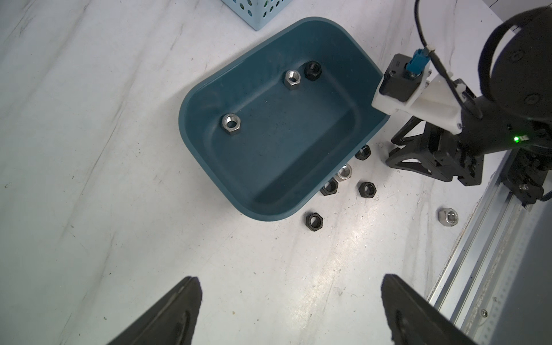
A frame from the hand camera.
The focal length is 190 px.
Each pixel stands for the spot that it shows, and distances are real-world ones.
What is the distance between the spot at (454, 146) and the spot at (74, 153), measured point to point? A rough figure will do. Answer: 43 cm
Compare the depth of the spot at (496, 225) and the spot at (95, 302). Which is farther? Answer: The spot at (496, 225)
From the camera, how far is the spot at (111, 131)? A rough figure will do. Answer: 24 cm
